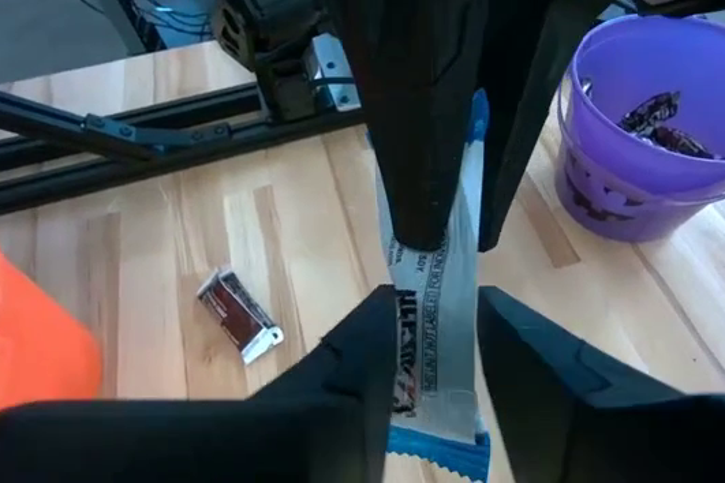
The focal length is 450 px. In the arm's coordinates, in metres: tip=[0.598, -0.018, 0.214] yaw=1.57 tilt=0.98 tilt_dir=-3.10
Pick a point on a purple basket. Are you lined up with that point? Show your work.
Purple basket: pixel (681, 122)
Going straight down, the gripper lands at: (448, 311)
Error right in the image: about 0.206 m
Error up in the image: about 0.238 m
Image right, in the arm's axes = (cos(yaw), sin(yaw)) = (cos(1.57), sin(1.57)) = (0.001, 1.000)
Image up, in the arm's axes = (-sin(yaw), cos(yaw)) = (-1.000, 0.001)
Move = error right * image right + error up * image up = 0.206 * (0.001, 1.000) + 0.238 * (-1.000, 0.001) = (-0.238, 0.206) m
New position = tip + move = (0.598, -0.018) + (-0.238, 0.206) = (0.360, 0.188) m
Distance to move = sqrt((-0.238)^2 + 0.206^2) = 0.315 m
Lined up (within 0.02 m)? 0.315 >= 0.02, so no
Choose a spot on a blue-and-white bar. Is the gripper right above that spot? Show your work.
Blue-and-white bar: pixel (429, 332)
Going straight down, the gripper lands at: (448, 311)
Error right in the image: about -0.004 m
Error up in the image: about -0.008 m
Image right, in the arm's axes = (cos(yaw), sin(yaw)) = (cos(1.57), sin(1.57)) = (0.001, 1.000)
Image up, in the arm's axes = (-sin(yaw), cos(yaw)) = (-1.000, 0.001)
Move = error right * image right + error up * image up = -0.004 * (0.001, 1.000) + (-0.008) * (-1.000, 0.001) = (0.008, -0.004) m
New position = tip + move = (0.598, -0.018) + (0.008, -0.004) = (0.606, -0.022) m
Distance to move = sqrt(0.008^2 + (-0.004)^2) = 0.009 m
Lined up (within 0.02 m)? 0.009 < 0.02, so yes
